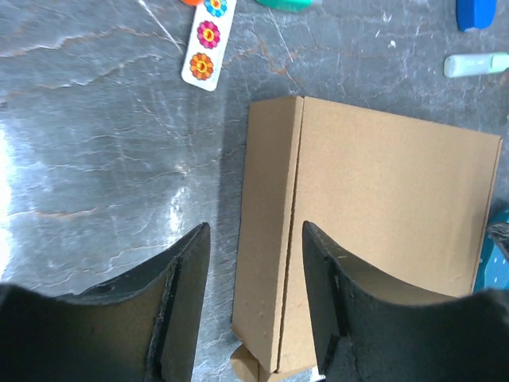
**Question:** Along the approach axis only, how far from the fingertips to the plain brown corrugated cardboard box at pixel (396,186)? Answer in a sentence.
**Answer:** Along the tool axis, the plain brown corrugated cardboard box at pixel (396,186) sits beyond the tool tip by 7.5cm.

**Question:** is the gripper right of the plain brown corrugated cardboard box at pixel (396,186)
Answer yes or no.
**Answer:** No

